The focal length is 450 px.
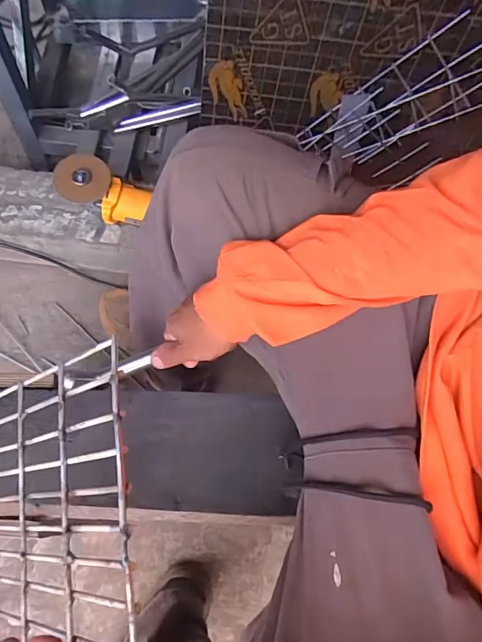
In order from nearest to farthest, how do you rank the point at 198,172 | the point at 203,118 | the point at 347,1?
the point at 198,172 < the point at 347,1 < the point at 203,118

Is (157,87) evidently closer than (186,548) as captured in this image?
No

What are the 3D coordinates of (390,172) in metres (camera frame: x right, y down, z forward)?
(0.272, -0.276, 0.897)

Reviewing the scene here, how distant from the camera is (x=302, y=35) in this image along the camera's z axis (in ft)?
2.342

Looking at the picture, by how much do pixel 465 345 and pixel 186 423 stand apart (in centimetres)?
29.4

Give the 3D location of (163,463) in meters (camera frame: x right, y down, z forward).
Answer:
(-0.090, 0.160, 0.496)

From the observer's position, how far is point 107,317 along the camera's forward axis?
2.647ft

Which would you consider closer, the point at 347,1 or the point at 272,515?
the point at 272,515

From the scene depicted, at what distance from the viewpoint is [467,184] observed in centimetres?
31.5

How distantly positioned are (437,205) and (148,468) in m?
0.376

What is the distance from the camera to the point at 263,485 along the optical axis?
501mm

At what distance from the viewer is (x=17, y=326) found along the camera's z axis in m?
0.827

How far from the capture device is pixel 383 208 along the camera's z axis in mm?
345

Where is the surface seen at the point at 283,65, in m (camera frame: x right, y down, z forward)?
(0.062, -0.410, 0.754)

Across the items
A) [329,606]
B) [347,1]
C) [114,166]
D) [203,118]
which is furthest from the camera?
[114,166]

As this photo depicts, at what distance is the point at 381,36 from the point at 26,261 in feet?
2.367

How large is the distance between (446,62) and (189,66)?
63.9 cm

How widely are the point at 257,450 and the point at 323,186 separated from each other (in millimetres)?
287

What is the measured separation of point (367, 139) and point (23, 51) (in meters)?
0.837

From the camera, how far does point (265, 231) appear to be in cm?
42.3

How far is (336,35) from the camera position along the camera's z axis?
2.351ft

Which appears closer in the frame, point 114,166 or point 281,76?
point 281,76

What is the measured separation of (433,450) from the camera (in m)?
0.370
